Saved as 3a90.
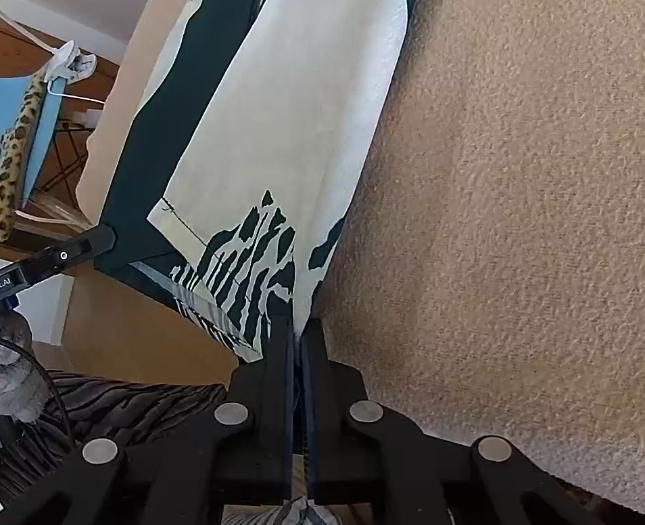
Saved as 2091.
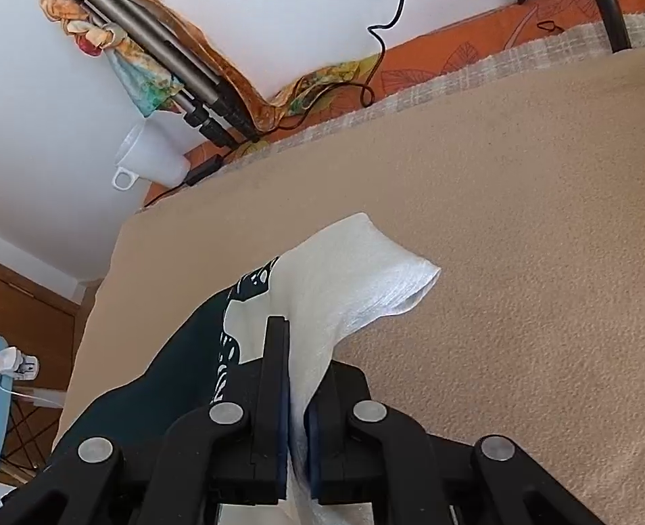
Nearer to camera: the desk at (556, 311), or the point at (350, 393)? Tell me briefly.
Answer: That would be the point at (350, 393).
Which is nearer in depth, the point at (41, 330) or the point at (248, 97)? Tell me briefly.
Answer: The nearer one is the point at (248, 97).
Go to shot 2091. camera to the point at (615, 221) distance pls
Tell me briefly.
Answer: I'd say 198 millimeters.
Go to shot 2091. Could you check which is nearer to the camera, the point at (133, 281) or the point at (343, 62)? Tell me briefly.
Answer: The point at (343, 62) sits closer.
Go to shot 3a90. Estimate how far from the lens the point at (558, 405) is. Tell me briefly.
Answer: It's 85 millimeters away.
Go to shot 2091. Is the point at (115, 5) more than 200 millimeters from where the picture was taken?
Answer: Yep
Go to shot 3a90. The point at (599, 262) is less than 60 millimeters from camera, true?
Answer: Nope
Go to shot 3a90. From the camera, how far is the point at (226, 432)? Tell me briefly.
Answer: Depth: 76 millimeters.
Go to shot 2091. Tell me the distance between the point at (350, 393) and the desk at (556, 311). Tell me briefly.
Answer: 164 millimeters
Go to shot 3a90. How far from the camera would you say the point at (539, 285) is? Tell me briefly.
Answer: Somewhere near 96 millimeters.
